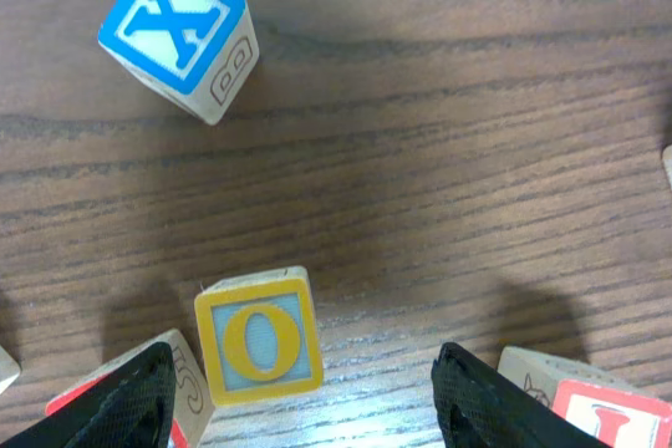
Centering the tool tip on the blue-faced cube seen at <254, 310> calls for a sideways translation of 1.1 cm to the left.
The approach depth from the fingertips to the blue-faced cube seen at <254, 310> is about 1.2 cm.
